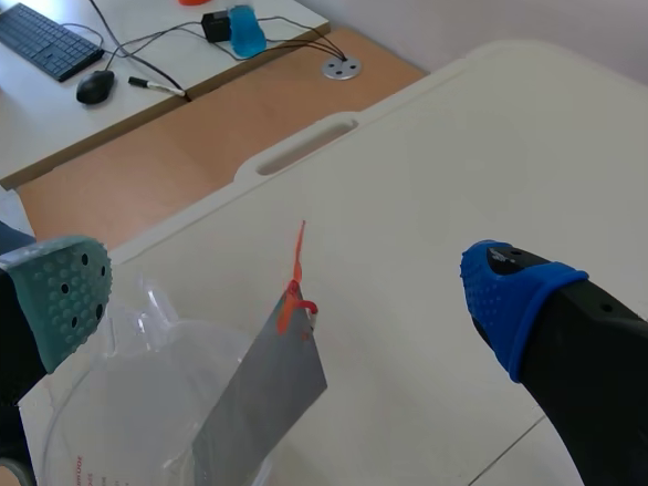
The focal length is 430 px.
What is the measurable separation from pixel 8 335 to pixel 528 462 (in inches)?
9.36

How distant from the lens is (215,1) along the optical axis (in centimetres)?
99.2

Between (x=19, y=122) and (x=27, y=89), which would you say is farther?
(x=27, y=89)

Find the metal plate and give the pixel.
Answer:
(262,400)

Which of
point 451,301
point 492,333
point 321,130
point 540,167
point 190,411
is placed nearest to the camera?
point 492,333

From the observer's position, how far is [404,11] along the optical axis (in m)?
0.75

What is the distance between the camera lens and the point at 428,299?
0.28m

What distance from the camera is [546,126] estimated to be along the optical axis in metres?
0.36

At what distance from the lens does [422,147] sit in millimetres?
362

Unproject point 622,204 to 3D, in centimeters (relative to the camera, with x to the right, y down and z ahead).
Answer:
(21.5, -2.8, 30.8)

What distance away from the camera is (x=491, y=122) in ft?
1.21

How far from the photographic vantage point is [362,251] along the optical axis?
30.9cm

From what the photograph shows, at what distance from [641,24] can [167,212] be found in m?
0.65

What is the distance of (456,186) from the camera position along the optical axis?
0.33 metres

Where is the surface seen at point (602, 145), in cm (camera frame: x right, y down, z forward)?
(22.3, -7.8, 34.2)

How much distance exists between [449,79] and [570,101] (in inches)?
4.21

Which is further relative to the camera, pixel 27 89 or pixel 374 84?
pixel 27 89

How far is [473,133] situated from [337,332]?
210mm
